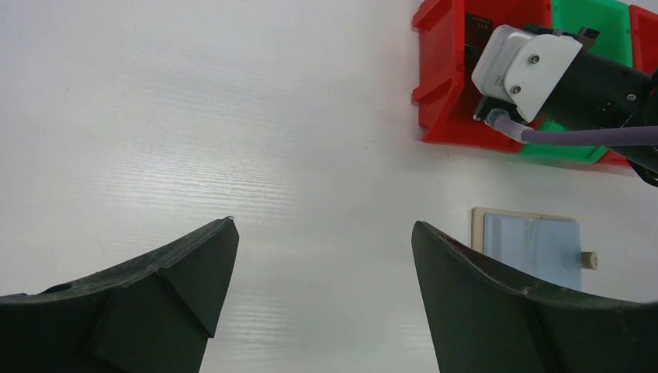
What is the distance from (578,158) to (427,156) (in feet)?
0.644

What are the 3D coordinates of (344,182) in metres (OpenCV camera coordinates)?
(0.011, -0.008, 0.338)

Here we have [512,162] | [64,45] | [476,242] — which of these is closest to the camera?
[64,45]

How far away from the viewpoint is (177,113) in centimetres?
29.6

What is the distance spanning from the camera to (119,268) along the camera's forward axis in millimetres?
88

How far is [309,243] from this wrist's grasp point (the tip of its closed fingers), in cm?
17.5

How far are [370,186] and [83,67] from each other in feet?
0.899

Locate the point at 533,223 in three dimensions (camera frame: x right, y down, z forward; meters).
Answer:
(0.240, 0.039, 0.401)

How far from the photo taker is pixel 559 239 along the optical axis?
0.410m

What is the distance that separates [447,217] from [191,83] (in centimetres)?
29.1

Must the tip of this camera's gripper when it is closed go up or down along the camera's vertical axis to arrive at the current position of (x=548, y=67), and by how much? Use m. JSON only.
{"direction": "up", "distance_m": 0.095}

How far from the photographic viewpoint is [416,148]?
36.7cm

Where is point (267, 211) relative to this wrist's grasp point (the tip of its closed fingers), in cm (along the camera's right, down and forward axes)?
(-5.6, 0.3, 16.2)

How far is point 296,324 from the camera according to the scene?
0.309 meters

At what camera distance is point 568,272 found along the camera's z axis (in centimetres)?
40.6

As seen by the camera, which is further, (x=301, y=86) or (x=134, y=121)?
(x=301, y=86)

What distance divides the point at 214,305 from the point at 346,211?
0.725ft

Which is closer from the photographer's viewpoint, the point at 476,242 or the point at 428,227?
the point at 428,227

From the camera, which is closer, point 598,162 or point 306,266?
point 306,266

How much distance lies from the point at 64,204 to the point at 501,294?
315 millimetres

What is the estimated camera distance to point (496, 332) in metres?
0.070

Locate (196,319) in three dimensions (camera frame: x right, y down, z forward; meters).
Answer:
(-0.044, 0.041, 0.107)

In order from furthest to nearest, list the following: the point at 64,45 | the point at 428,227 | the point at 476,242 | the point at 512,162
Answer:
the point at 512,162 → the point at 476,242 → the point at 64,45 → the point at 428,227

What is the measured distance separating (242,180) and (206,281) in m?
0.201

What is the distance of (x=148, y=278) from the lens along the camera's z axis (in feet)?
0.266

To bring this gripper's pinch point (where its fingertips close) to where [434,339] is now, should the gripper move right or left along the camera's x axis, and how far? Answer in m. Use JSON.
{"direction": "right", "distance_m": 0.039}

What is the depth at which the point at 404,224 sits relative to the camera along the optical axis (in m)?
0.354
